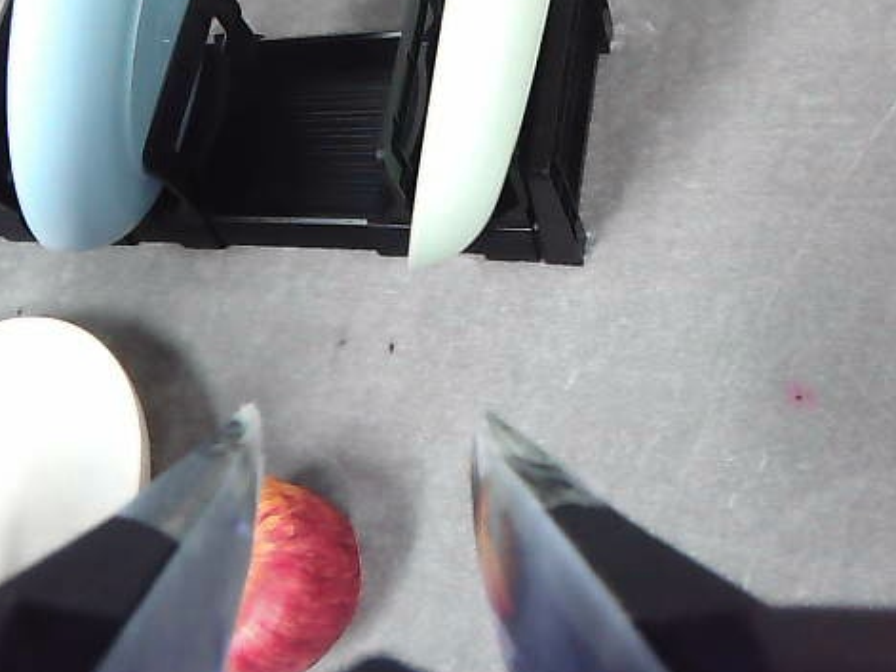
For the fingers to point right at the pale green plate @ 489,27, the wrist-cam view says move up.
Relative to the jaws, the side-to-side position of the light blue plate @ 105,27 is nine centimetres left.
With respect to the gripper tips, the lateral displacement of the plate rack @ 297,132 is four centimetres left.
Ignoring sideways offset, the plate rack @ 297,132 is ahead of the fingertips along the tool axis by thirty-two centimetres.
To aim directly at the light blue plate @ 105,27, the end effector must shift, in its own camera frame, up.
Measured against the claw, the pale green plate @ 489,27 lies right.
